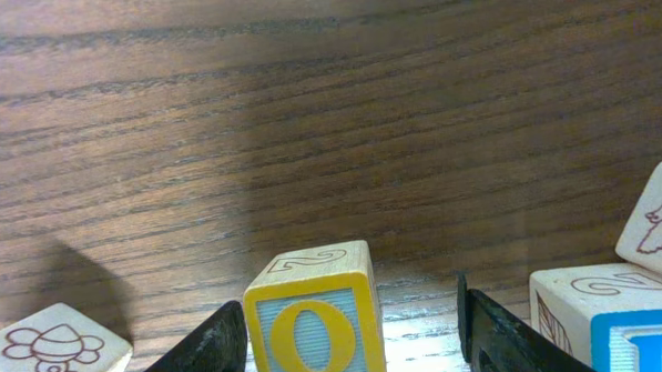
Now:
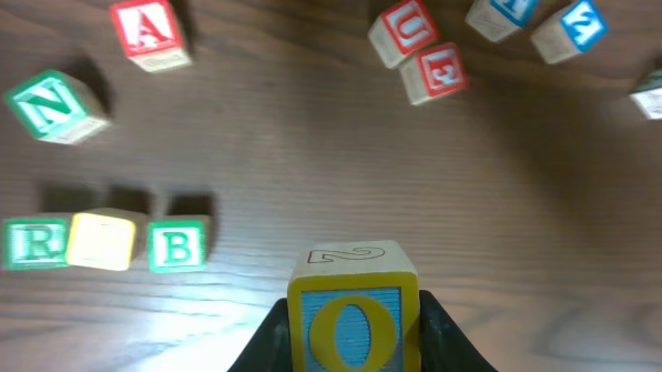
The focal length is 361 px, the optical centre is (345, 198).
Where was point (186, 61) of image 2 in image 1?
out of view
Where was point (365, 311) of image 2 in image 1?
moved
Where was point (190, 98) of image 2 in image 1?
out of view
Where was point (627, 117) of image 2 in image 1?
out of view
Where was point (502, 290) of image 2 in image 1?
out of view
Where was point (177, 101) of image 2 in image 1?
out of view
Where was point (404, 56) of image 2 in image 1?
out of view
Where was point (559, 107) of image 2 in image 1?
out of view
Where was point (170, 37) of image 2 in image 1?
out of view
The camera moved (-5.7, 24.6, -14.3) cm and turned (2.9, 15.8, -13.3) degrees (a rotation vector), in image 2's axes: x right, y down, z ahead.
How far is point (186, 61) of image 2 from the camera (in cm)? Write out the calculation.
Same point in image 1: out of view, so can't triangulate
Estimated depth ≈ 22.7 cm
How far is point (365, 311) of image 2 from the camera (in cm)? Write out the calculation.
Same point in image 1: it moved, so can't triangulate
Estimated depth ≈ 7.9 cm
